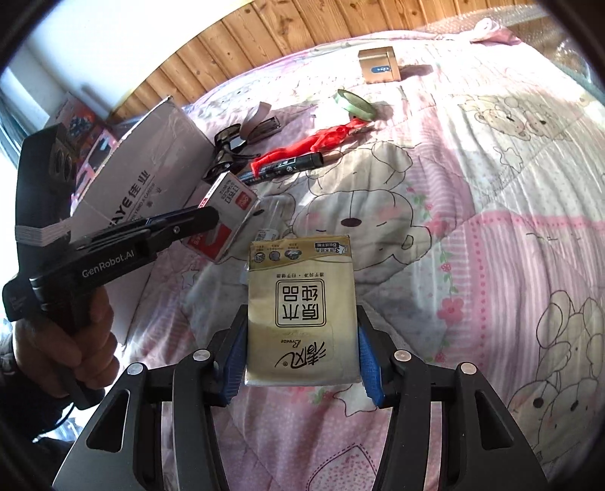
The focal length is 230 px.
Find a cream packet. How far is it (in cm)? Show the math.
Pixel: (301, 292)
Edge pixels: (248, 312), (355, 310)
Apparent span = sqrt((355 - 248)^2 + (312 - 310)^2) = 107 px
Real span ≈ 5.0 cm
Depth = focal length * real span / apparent span = 230 * 5.0 / 107 = 10.7 cm
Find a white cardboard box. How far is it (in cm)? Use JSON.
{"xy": [158, 162], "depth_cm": 23.5}
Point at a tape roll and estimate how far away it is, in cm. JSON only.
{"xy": [360, 108], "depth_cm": 19.7}
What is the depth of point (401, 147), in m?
0.18
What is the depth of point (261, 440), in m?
0.11
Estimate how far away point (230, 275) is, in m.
0.19
